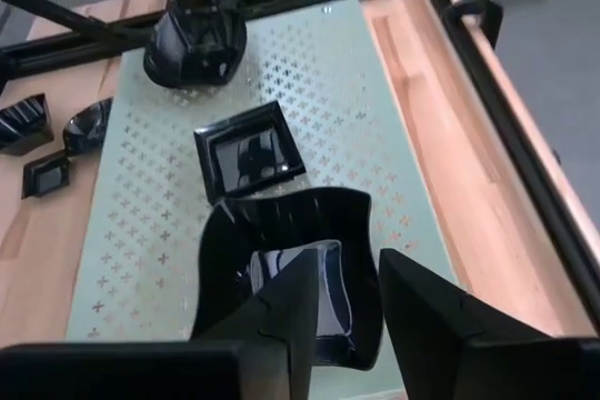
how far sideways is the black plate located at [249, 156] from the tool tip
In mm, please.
left 56 mm
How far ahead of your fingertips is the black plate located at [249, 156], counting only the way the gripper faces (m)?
0.133 m
